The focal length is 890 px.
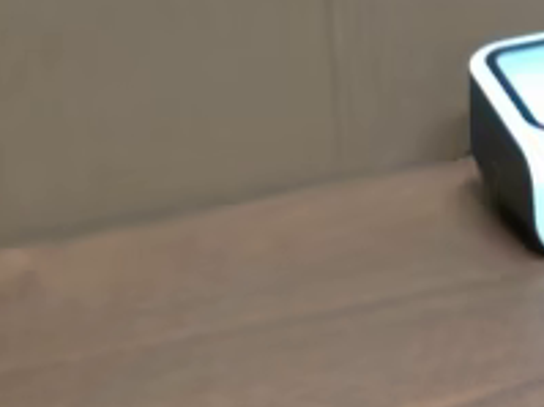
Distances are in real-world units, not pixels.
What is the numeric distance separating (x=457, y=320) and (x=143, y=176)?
253mm

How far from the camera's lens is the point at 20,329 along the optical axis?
51.2 cm

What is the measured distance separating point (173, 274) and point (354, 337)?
13.4 cm

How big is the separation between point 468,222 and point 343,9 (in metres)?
0.164

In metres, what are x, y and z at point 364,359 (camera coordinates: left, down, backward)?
(-0.044, 0.077, -0.454)

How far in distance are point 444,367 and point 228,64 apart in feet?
0.886

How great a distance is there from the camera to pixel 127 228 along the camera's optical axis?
62.9 centimetres

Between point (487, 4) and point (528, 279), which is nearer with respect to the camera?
point (528, 279)

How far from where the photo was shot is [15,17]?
0.578m

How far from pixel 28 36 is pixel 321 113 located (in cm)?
20.9

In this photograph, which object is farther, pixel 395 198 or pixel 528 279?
pixel 395 198

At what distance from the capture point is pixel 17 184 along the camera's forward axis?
61.7 cm

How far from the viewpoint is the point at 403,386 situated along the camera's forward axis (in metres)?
0.433

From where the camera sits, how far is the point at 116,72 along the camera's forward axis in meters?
0.605

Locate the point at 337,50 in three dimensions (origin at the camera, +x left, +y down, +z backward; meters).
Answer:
(-0.040, -0.103, -0.633)

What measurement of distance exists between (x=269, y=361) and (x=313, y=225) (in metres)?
0.159

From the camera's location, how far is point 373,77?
64.6 cm

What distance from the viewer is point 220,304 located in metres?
0.518

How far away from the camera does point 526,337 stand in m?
0.461

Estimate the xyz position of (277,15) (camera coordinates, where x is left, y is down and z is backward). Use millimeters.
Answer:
(-1, -125, -616)
